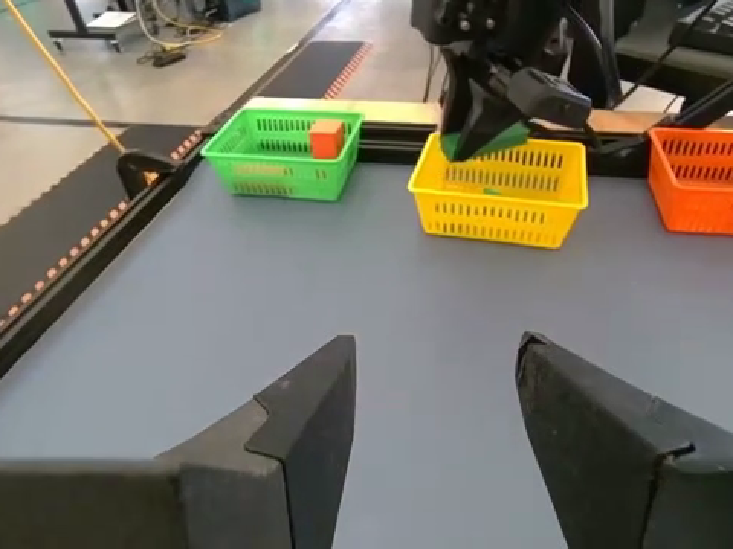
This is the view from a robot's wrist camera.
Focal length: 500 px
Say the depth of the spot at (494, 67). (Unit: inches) Looks like 13.5 in.
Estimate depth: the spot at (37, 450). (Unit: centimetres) That's 33.4 cm.
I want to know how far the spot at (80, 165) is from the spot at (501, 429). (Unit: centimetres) That's roughly 282.9 cm.
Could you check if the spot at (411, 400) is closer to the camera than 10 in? no
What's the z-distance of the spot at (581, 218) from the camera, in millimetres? Looks like 475 mm.
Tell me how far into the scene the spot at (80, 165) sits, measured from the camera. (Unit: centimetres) 258.9 cm from the camera.
